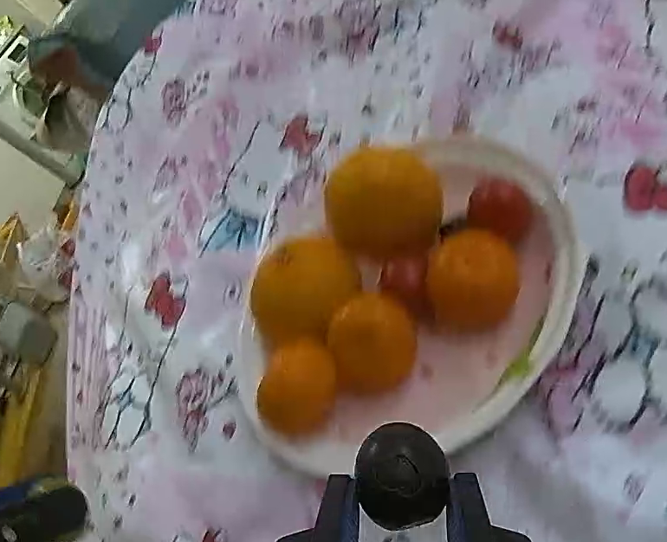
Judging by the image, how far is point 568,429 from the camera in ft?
0.610

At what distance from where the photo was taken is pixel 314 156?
378mm

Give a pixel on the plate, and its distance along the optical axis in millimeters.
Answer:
[502, 400], 196 millimeters

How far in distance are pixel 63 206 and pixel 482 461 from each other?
2.674 metres

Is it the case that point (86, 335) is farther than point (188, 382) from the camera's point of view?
Yes

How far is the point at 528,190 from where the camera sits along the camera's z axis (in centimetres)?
25.2

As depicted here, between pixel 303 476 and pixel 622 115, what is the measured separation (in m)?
0.257

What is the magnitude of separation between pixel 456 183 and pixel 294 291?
0.356 ft

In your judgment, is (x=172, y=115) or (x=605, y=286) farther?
(x=172, y=115)

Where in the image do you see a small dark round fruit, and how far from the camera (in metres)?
(402,476), 0.113 metres

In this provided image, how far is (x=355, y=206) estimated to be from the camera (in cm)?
27.7

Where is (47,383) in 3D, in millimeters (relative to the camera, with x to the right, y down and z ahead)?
(-854, 295, 1392)

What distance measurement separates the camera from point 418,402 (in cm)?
24.5

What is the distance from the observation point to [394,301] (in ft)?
0.871

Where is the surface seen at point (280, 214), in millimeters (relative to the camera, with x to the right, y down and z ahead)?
(-37, -40, 370)

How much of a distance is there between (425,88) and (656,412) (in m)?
0.255

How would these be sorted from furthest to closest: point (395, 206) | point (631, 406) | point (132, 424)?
point (132, 424) > point (395, 206) > point (631, 406)

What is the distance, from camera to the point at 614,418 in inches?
6.99

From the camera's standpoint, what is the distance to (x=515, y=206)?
0.238 meters
